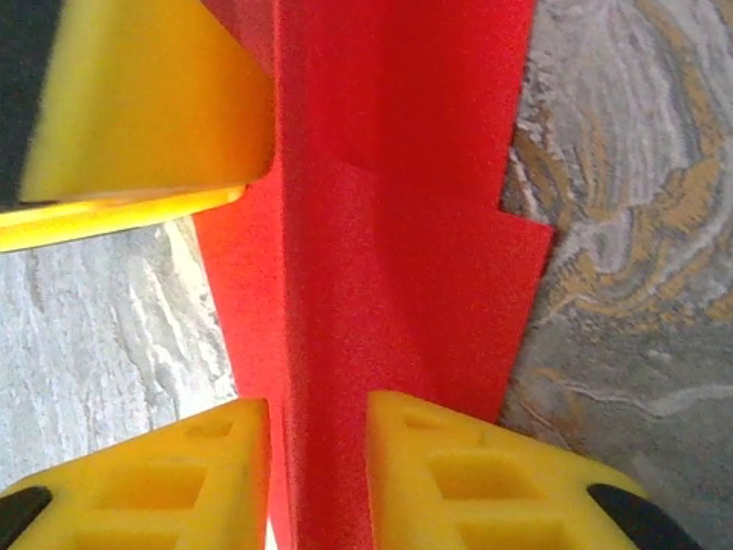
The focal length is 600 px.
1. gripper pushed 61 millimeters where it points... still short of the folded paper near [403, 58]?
No
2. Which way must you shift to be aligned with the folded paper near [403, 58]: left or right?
right
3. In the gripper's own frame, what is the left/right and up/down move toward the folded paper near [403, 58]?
Right by 15 millimeters, up by 48 millimeters
